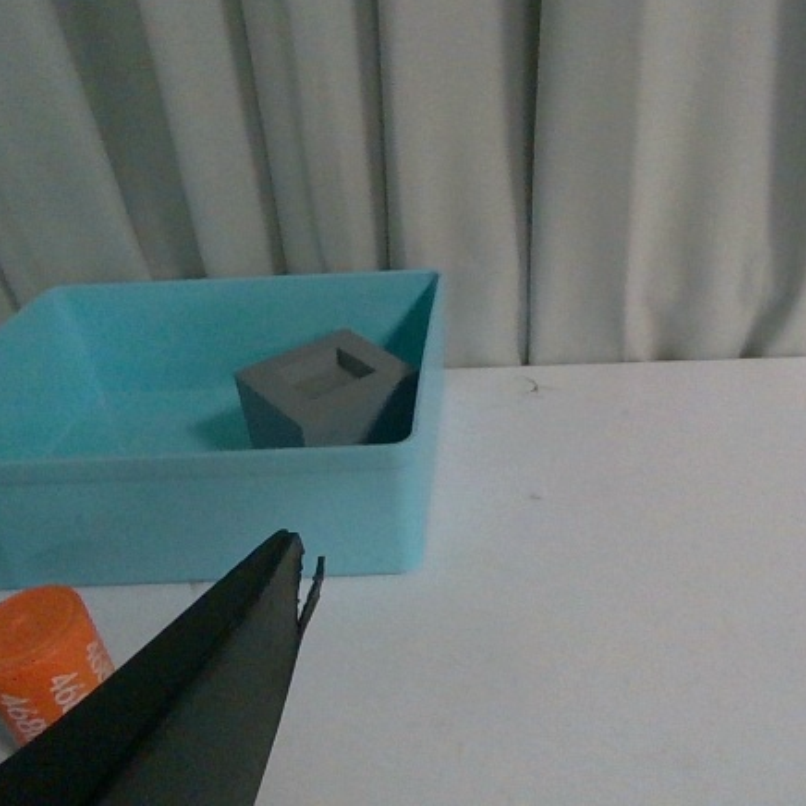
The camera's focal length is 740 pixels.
(1) Looking at this photo, what's the depth of the orange cylinder located at (x=39, y=659)? A rough figure will do.
Solution: roughly 31 cm
(2) What move in the plane perpendicular to the gripper's axis makes the tool tip face the orange cylinder located at (x=39, y=659) head-on? A rough figure will do.
Solution: 21 cm left and 19 cm down
